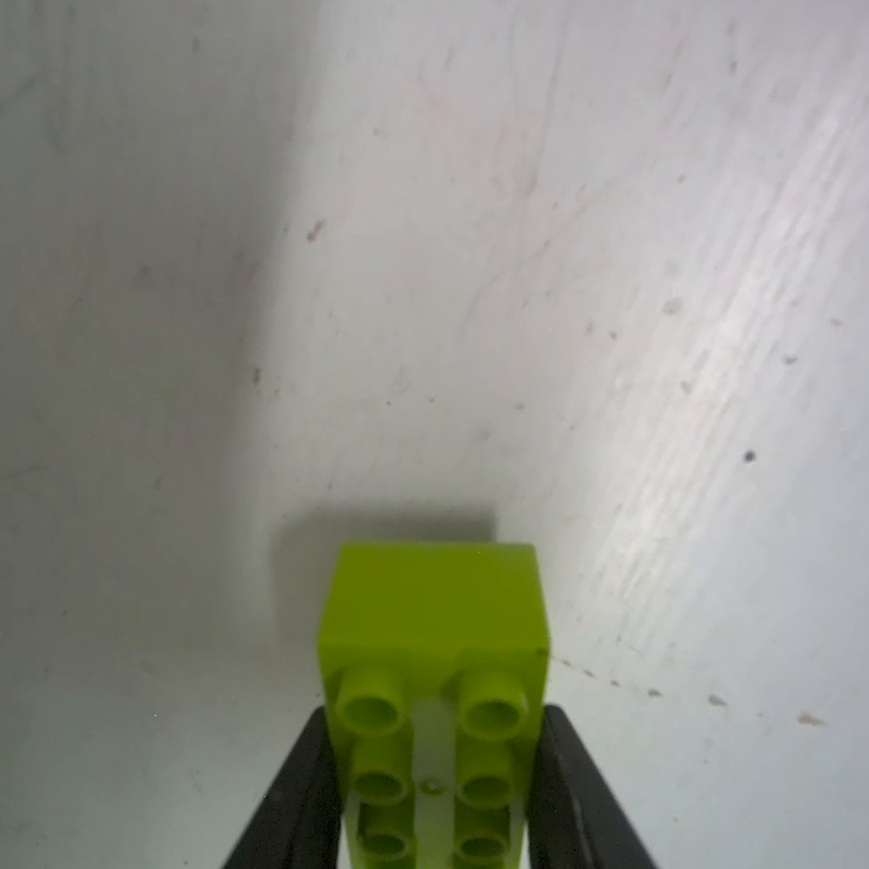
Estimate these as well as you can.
the green block at column 430, row 646 observed depth = 7.3 cm
vertical error from the tool axis to the green block at column 430, row 646, wrist view = 3.0 cm up
